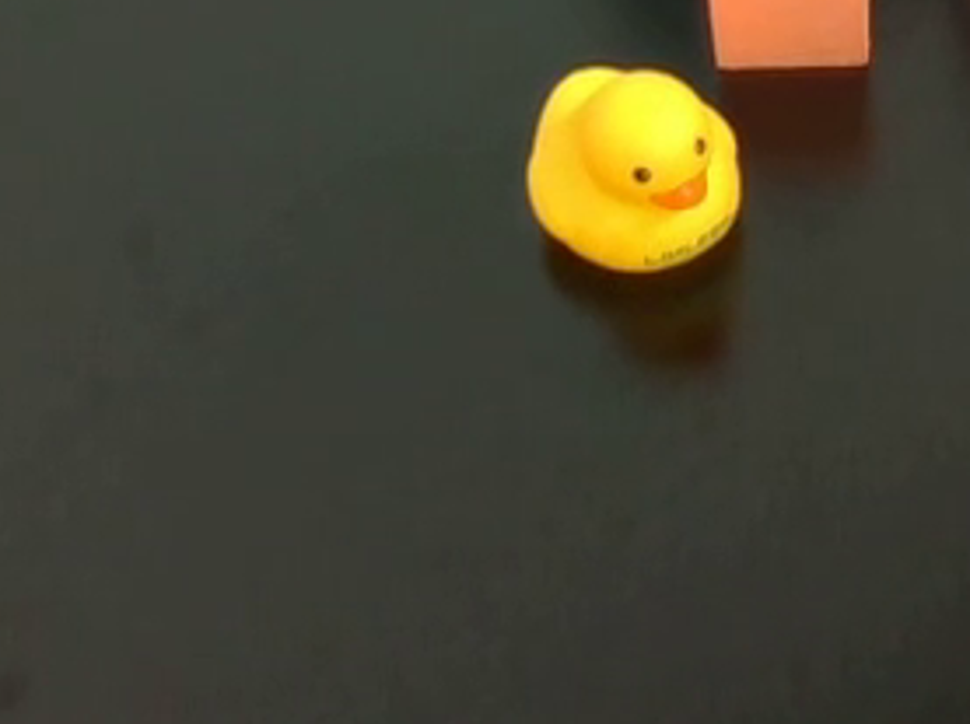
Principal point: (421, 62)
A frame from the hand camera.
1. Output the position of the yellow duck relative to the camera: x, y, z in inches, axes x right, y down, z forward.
(1.9, 0.9, 19.0)
